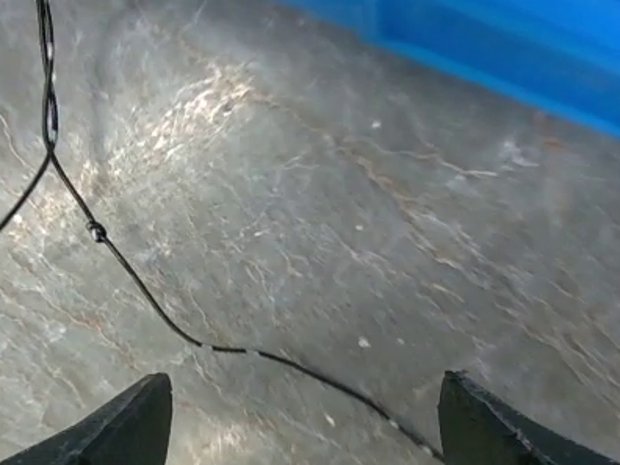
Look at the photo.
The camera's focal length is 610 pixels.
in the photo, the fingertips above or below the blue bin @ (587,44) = below
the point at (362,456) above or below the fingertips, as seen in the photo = below
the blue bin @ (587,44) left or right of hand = right
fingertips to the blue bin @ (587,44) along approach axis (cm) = 3.2
